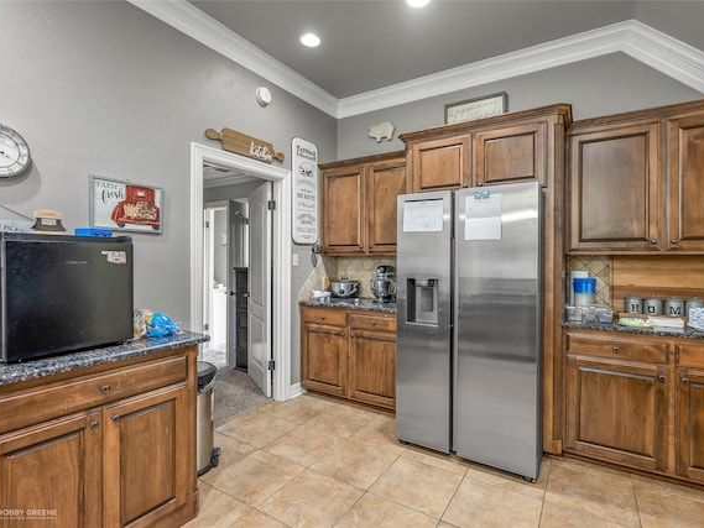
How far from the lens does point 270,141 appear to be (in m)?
3.23

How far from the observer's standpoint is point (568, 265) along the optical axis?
2.84 meters

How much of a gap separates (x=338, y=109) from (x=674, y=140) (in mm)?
2901

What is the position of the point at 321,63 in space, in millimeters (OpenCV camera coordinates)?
(-260, -1715, 3184)

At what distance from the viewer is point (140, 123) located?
2325 mm

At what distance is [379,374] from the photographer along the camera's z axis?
3.16m

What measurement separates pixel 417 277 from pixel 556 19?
203cm

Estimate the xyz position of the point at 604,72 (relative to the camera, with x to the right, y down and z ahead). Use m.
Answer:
(1.89, -1.44, 2.72)

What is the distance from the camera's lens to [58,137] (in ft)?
6.51

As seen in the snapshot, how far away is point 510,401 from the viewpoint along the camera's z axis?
2266mm

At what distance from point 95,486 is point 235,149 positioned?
7.39ft

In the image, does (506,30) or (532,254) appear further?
(506,30)

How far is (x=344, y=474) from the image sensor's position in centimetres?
230

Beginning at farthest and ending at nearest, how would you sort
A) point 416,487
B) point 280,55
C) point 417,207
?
1. point 280,55
2. point 417,207
3. point 416,487

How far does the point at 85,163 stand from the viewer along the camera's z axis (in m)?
2.08

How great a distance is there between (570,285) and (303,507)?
232 centimetres

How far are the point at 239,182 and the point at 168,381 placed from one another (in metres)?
3.36

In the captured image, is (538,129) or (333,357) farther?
(333,357)

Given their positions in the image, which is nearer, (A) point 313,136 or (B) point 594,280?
(B) point 594,280

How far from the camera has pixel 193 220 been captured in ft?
8.51

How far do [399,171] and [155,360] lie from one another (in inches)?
96.9

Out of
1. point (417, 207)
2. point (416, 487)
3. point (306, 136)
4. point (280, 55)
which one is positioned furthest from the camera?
point (306, 136)

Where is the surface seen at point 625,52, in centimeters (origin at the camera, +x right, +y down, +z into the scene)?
(199, -154, 263)
